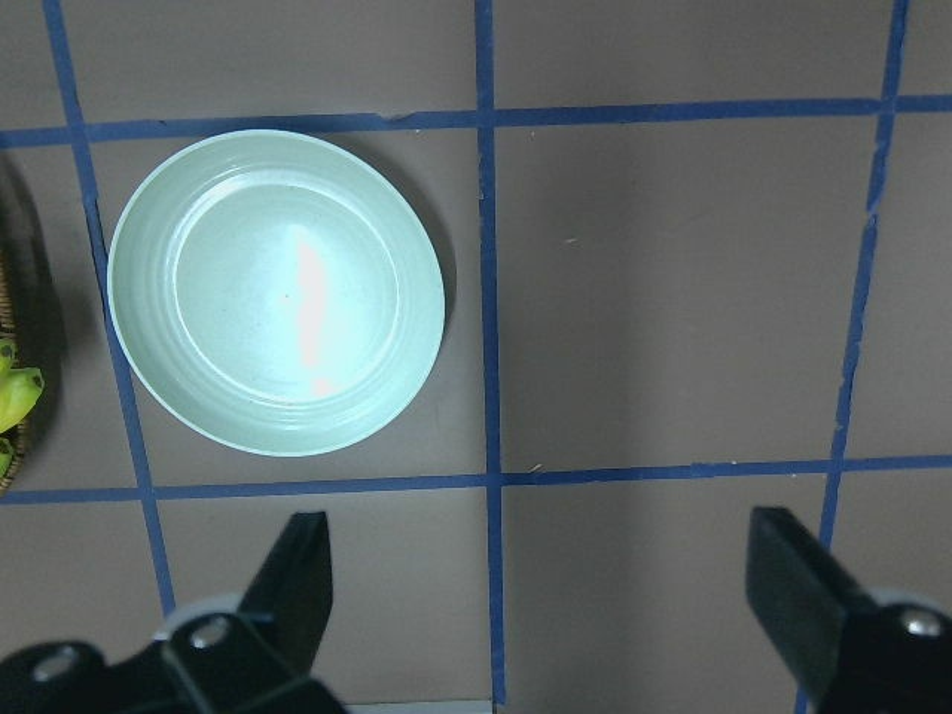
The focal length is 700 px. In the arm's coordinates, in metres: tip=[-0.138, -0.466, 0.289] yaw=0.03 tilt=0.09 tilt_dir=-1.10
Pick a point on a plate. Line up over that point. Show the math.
Plate: pixel (275, 283)
Spot straight below the gripper: (496, 282)
Offset right in the image ≈ -0.137 m
Offset up in the image ≈ 0.004 m
Image right, in the arm's axes = (cos(yaw), sin(yaw)) = (cos(0.03), sin(0.03)) = (1.000, 0.030)
Image up, in the arm's axes = (-sin(yaw), cos(yaw)) = (-0.030, 1.000)
Move = offset right × image right + offset up × image up = -0.137 × (1.000, 0.030) + 0.004 × (-0.030, 1.000) = (-0.137, 0.000) m
New position = tip + move = (-0.138, -0.466) + (-0.137, 0.000) = (-0.275, -0.466) m
Length of the move = √((-0.137)² + 0.000²) = 0.137 m
Lined up already (within 0.02 m)? 0.137 ≥ 0.02, so no
